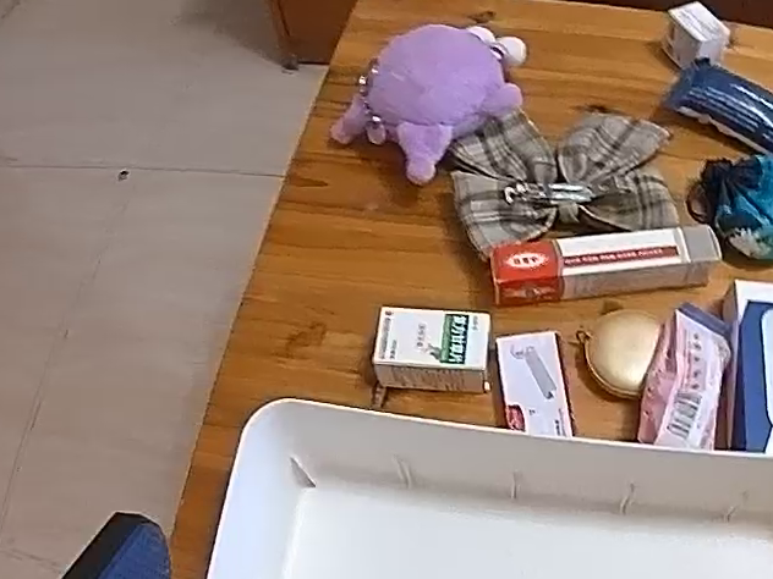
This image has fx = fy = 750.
**After rotating the image 180 degrees, does the pink packet at (x=681, y=392) appear to the left of the purple plush toy?**
yes

**Which of the teal pouch or the pink packet at (x=681, y=392) survives longer if the picture is cropped downward from its top?**
the pink packet

**To crop this photo so the purple plush toy is cut out but the blue packet at (x=743, y=108) stays in, which side should be trimmed: right or left?**
left

**Which side of the plaid bow would I tap, left or right as seen in the image, to move it farther from the teal pouch?**
right

**After the plaid bow and the pink packet at (x=681, y=392) trade places, the pink packet at (x=681, y=392) ends up on which side of where it started in the image, right or left?**
left

